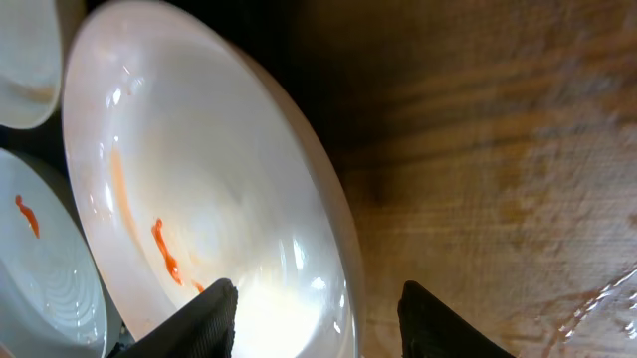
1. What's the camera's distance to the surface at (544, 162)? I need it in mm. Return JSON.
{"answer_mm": 98}
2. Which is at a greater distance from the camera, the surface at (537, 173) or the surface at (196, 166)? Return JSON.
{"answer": "surface at (196, 166)"}
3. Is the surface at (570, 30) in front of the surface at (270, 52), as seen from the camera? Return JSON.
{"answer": true}
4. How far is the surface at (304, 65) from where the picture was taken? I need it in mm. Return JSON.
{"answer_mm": 123}
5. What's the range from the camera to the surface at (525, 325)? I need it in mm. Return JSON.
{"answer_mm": 115}
